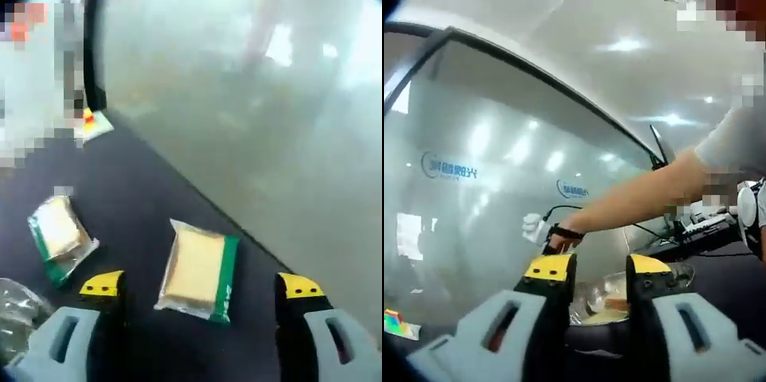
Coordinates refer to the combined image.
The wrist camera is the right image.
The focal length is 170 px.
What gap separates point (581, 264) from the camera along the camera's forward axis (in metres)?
0.768

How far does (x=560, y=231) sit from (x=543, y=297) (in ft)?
1.193

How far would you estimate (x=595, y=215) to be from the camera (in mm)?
400

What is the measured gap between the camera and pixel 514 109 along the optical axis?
2.819ft

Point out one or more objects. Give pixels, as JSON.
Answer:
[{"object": "bowl", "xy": [611, 297]}]

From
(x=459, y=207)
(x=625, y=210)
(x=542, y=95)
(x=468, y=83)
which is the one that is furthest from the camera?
(x=542, y=95)

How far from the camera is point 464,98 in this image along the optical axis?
62.0 centimetres

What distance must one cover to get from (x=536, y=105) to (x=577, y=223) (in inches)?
36.64

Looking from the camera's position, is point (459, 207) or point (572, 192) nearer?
point (459, 207)

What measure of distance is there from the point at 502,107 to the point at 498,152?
0.322 m

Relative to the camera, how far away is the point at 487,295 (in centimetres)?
40.9

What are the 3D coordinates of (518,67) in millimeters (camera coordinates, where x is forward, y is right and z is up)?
(1039, -491, 974)

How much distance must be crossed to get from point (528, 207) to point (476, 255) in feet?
0.999

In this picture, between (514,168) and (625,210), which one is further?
(514,168)

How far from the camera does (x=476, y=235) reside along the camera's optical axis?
0.484 m

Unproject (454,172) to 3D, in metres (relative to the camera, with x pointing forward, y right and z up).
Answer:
(0.500, -0.448, 0.063)

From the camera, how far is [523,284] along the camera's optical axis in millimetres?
69

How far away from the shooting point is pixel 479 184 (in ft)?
1.852
